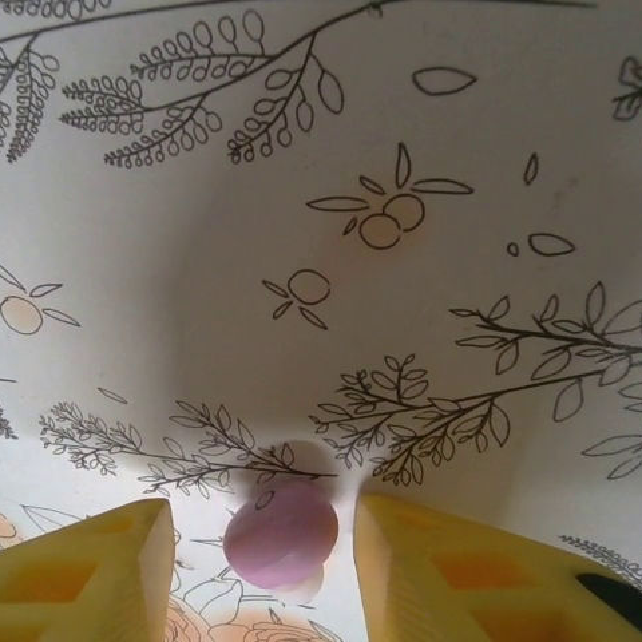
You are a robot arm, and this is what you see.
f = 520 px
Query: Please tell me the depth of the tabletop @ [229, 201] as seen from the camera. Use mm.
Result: Maybe 71 millimeters.
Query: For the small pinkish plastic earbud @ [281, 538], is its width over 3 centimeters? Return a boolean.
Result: false
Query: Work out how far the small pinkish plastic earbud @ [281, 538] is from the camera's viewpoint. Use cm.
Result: Estimated at 8.6 centimeters.
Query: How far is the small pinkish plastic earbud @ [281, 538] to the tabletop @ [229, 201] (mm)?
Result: Just about 55 millimeters.
